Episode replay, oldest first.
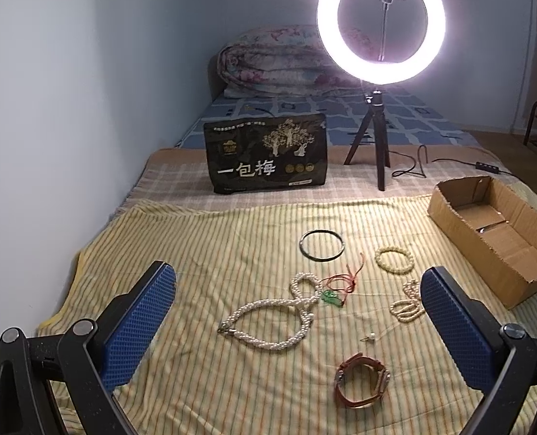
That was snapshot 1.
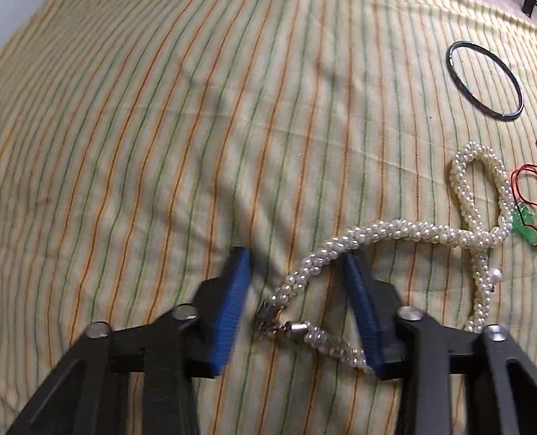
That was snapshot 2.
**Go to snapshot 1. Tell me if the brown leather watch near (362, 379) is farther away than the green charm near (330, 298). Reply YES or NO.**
NO.

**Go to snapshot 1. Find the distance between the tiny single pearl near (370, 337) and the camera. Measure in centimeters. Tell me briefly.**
About 31.8 cm from the camera.

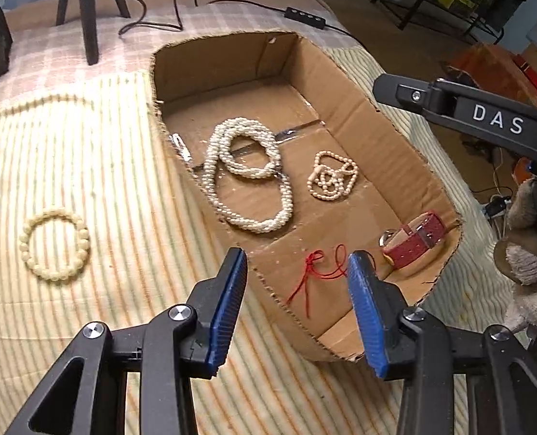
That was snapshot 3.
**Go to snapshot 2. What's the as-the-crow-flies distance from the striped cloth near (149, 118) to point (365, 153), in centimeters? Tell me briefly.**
Roughly 10.7 cm.

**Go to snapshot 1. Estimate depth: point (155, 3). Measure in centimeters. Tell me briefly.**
About 60.5 cm from the camera.

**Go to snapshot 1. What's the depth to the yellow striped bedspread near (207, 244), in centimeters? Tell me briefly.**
I'd say 46.6 cm.

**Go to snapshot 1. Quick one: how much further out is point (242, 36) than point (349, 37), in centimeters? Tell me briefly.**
Looks like 65.5 cm.

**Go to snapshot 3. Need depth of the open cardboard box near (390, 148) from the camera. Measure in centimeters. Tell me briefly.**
Depth: 24.9 cm.

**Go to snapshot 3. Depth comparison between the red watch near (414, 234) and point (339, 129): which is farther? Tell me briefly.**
Point (339, 129) is deeper.

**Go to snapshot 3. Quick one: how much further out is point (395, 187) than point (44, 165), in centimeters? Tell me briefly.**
6.5 cm.

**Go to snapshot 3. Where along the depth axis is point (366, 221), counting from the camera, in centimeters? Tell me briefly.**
Depth: 25.5 cm.

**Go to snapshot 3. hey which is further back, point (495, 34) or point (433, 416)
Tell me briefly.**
That's point (495, 34).

